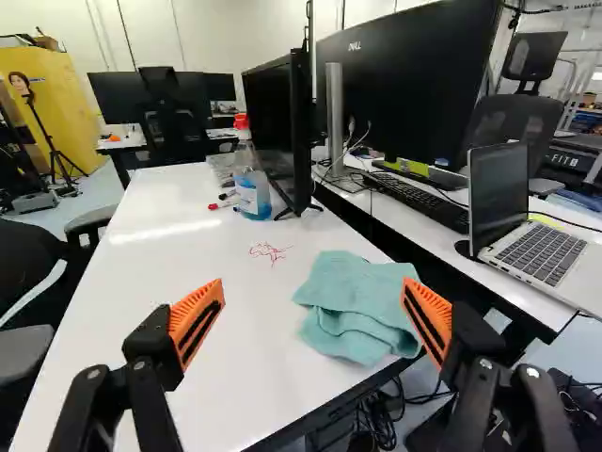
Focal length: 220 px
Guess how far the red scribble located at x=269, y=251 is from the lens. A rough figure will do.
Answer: 52 cm.
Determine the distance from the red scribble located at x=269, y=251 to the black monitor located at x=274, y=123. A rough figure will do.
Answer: 32 cm.
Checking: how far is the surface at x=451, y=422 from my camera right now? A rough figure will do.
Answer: 8 cm.
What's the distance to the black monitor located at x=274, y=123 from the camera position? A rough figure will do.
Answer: 56 cm.
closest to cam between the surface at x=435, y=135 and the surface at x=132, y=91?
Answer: The surface at x=435, y=135.
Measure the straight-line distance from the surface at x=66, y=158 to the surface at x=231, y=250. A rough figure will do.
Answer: 401 cm.
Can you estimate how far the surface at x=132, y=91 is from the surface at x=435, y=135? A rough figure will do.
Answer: 172 cm.
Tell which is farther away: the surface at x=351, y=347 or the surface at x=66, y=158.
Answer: The surface at x=66, y=158.
